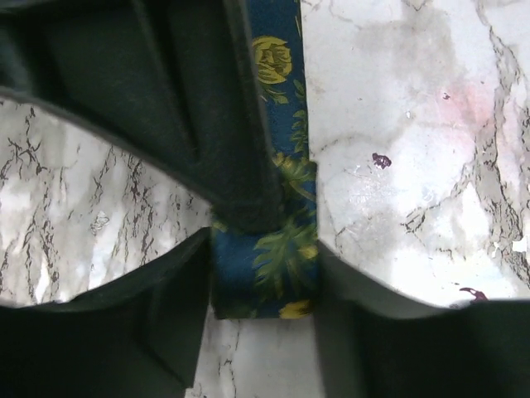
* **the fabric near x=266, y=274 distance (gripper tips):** 4 cm
